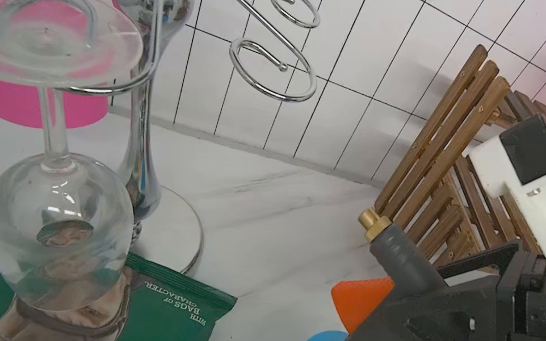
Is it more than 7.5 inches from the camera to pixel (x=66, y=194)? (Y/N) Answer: Y.
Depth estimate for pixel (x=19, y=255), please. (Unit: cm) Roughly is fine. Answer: Maybe 25 centimetres.
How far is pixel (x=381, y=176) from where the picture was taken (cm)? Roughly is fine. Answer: Somewhere near 68 centimetres.
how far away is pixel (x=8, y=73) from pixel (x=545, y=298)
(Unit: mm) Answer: Around 229 millimetres, point to point.
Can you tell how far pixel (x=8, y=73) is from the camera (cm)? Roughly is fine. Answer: Estimated at 17 centimetres.
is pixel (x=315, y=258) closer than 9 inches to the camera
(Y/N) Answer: N.
